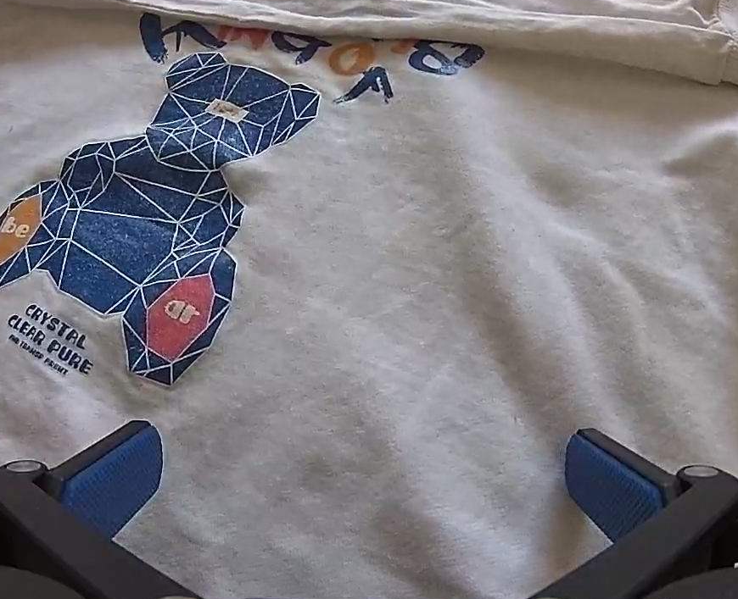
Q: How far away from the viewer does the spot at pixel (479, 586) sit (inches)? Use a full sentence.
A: The spot at pixel (479, 586) has a depth from the camera of 5.3 inches.
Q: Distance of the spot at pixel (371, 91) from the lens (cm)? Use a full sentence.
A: The camera is separated from the spot at pixel (371, 91) by 20.6 centimetres.
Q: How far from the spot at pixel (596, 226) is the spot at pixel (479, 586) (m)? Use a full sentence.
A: In the real scene, the spot at pixel (479, 586) and the spot at pixel (596, 226) are separated by 0.104 metres, point to point.
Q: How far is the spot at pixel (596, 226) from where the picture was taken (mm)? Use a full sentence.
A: Seen from the camera, the spot at pixel (596, 226) lies at a depth of 174 millimetres.
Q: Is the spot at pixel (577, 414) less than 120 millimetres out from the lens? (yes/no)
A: No.
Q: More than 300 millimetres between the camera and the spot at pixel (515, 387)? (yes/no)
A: No.
